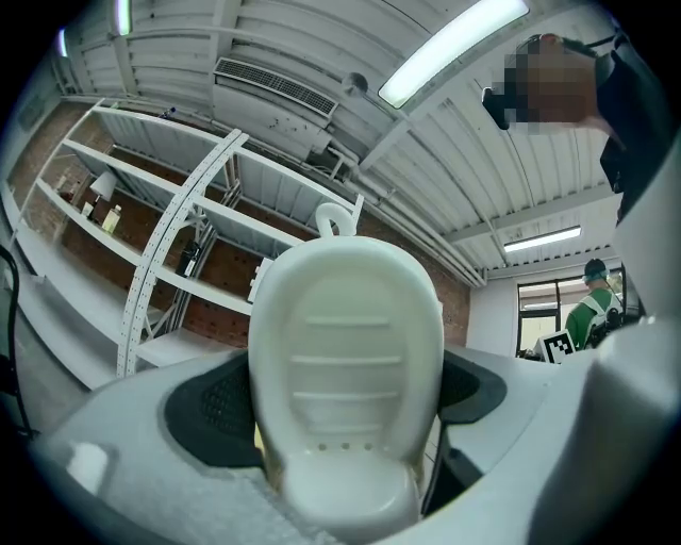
the soap dish @ <346, 350> vs the surface at <296, 210> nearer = The soap dish @ <346, 350>
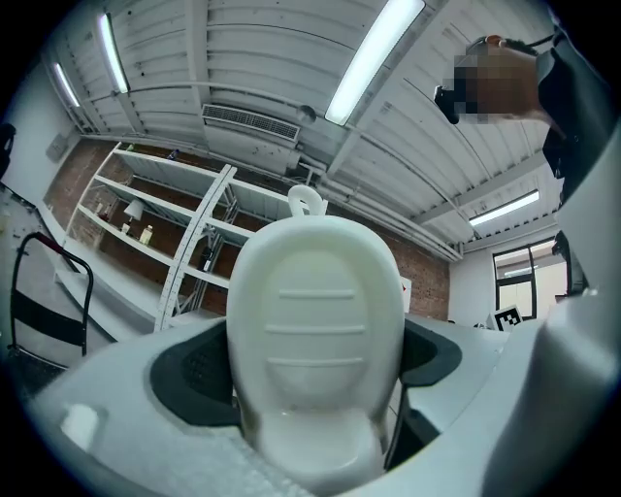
the soap dish @ <315, 319> vs the surface at <326, 184> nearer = The soap dish @ <315, 319>
